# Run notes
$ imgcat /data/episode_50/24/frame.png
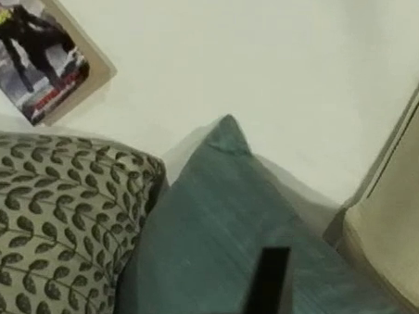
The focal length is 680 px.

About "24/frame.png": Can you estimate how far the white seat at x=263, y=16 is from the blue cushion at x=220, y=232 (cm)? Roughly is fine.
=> about 25 centimetres
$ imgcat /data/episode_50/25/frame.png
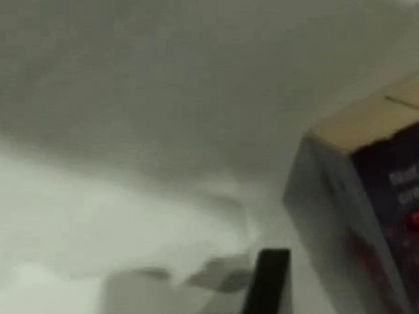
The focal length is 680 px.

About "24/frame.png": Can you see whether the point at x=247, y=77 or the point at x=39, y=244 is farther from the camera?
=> the point at x=247, y=77
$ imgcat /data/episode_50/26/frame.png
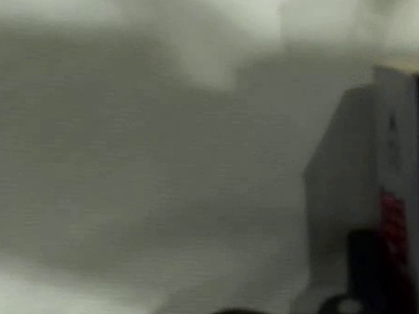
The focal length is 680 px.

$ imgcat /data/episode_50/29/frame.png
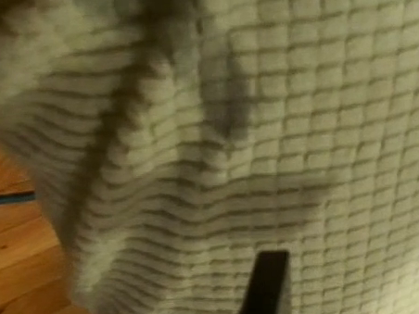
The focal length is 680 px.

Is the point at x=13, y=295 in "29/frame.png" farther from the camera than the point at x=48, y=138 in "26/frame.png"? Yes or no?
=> yes
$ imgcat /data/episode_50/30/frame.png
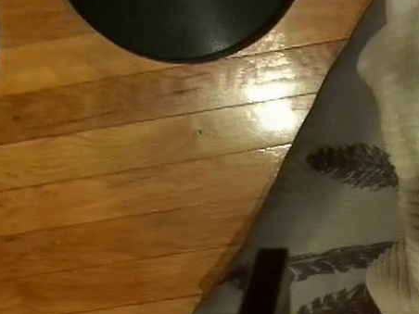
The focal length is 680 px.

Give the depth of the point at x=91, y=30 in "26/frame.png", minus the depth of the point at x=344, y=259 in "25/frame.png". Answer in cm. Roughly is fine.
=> -3 centimetres
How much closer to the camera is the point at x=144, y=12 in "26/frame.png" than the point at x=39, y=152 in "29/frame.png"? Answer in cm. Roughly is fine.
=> 7 centimetres
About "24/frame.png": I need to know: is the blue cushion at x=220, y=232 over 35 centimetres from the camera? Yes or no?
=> yes
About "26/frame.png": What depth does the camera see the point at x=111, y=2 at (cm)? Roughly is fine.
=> about 14 centimetres
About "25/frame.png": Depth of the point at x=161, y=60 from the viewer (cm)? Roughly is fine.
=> about 15 centimetres
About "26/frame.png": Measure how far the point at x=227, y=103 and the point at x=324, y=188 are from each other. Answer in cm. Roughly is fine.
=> about 3 centimetres
